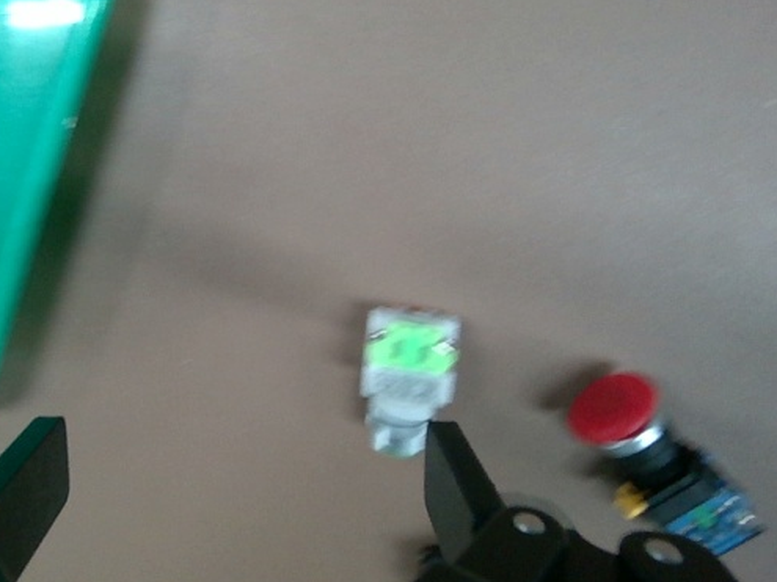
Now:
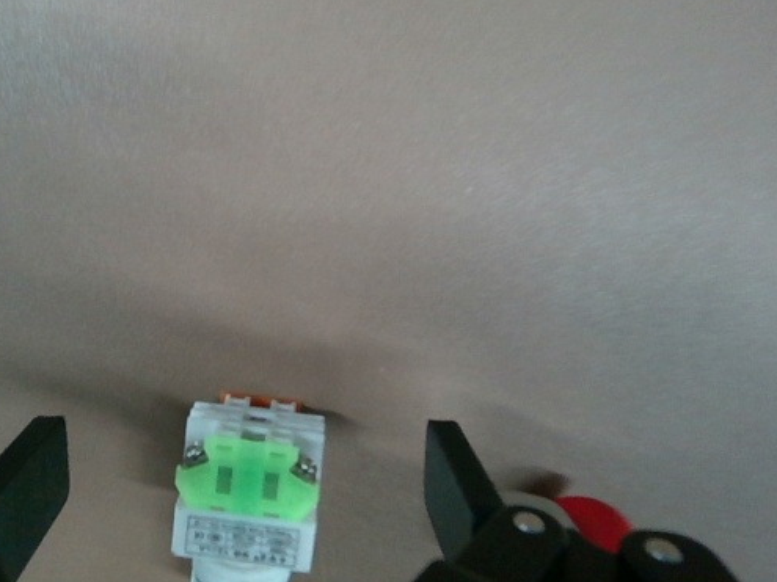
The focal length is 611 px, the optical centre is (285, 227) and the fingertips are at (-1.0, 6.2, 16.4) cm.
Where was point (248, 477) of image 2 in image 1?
[410, 348]
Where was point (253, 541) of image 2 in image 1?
[412, 387]
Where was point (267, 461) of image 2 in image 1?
[422, 339]
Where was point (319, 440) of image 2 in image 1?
[454, 327]
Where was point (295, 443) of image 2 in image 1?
[439, 329]
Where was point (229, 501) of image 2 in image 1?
[398, 362]
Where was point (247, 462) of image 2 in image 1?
[409, 339]
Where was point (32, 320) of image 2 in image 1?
[270, 262]
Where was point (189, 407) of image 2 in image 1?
[373, 309]
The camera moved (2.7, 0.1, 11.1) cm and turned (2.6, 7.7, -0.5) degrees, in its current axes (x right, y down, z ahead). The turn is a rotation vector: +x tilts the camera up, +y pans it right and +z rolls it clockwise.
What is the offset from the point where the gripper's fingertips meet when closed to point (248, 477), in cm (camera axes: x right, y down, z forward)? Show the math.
In image 1: (410, 348)
Lens distortion: small
With the camera's turn undone = (410, 348) rotated by (-2.6, -7.7, 0.5) degrees = (326, 375)
Disparity in y = 375 - 477 = -102 px
Pixels from centre = 375 - 227 = 148 px
Depth = (focal length * move down - pixels from centre * move ahead) / disparity = (611 * 0.1 - 148 * 11.1) / (-102) = (61.1 - 1642.8) / (-102) = -1581.7 / (-102) = 15.5 cm
Right of the camera = (x - centre x) * depth / focal length = (248 - 285) * 15.5 / 611 = -0.9 cm
Down from the camera = (y - centre y) * depth / focal length = (477 - 227) * 15.5 / 611 = 6.3 cm
From the fingertips = (right, down, depth) - fingertips = (-0.9, 6.3, 15.5) - (-1.0, 6.2, 16.4) = (0.1, 0.1, -0.9) cm
Would the fingertips close on that exact spot? yes
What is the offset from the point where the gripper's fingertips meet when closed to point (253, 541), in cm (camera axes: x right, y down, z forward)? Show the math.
In image 1: (412, 387)
Lens distortion: small
With the camera's turn undone = (412, 387) rotated by (-2.6, -7.7, 0.5) degrees = (328, 415)
Disparity in y = 415 - 541 = -126 px
Pixels from centre = 415 - 227 = 188 px
Depth = (focal length * move down - pixels from centre * move ahead) / disparity = (611 * 0.1 - 188 * 11.1) / (-126) = (61.1 - 2086.8) / (-126) = -2025.7 / (-126) = 16.1 cm
Right of the camera = (x - centre x) * depth / focal length = (253 - 285) * 16.1 / 611 = -0.8 cm
Down from the camera = (y - centre y) * depth / focal length = (541 - 227) * 16.1 / 611 = 8.3 cm
From the fingertips = (right, down, depth) - fingertips = (-0.8, 8.3, 16.1) - (-1.0, 6.2, 16.4) = (0.2, 2.1, -0.3) cm
Would the fingertips close on that exact spot? no
